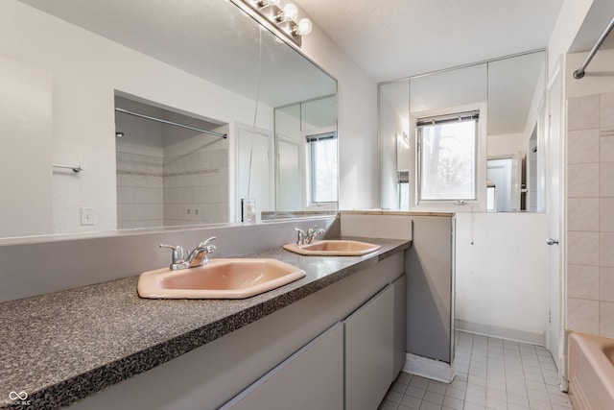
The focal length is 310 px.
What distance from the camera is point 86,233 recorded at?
955mm

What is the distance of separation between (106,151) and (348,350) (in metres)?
1.15

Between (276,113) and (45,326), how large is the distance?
150 cm

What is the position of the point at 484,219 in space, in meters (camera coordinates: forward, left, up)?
(2.57, -1.50, -0.12)

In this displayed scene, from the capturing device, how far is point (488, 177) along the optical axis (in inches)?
102

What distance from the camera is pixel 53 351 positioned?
514 mm

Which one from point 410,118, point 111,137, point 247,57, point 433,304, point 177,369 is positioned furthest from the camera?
point 410,118

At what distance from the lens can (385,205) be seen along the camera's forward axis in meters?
3.08

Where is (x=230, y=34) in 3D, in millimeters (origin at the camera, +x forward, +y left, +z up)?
(1531, 382, 856)

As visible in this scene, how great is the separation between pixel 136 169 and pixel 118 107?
22 centimetres

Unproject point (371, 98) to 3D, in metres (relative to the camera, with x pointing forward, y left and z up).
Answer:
(3.04, -0.64, 1.06)

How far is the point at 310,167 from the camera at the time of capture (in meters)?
2.21

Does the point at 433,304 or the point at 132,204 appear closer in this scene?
the point at 132,204

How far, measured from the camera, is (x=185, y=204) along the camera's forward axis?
1246 millimetres

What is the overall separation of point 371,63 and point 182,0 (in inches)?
74.4

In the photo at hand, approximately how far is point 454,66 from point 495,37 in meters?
0.45

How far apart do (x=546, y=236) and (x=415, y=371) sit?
4.70ft

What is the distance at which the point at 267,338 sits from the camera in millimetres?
847

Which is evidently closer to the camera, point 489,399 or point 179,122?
point 179,122

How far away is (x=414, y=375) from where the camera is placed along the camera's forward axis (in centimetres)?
202

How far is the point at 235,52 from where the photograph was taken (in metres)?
1.57

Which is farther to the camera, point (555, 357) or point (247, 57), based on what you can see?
point (555, 357)

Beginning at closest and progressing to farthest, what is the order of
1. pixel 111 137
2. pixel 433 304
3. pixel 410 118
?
pixel 111 137 < pixel 433 304 < pixel 410 118
